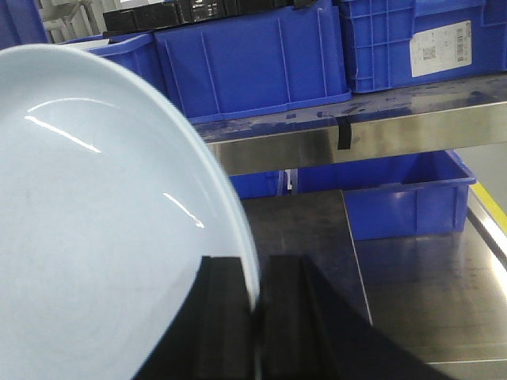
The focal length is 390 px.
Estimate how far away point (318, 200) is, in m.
0.586
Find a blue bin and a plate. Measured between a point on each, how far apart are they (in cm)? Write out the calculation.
Blue bin: pixel (273, 61), depth: about 73.1 cm
Plate: pixel (116, 198), depth: about 14.8 cm
Difference across the image: about 23.9 cm
Depth difference = 73.1 - 14.8 = 58.3 cm
Distance = sqrt(difference across the image^2 + depth difference^2) = sqrt(23.9^2 + 58.3^2) = 63.0 cm
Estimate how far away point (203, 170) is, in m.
0.127
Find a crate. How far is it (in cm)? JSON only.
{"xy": [402, 43], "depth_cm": 70.8}
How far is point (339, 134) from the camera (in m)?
0.578
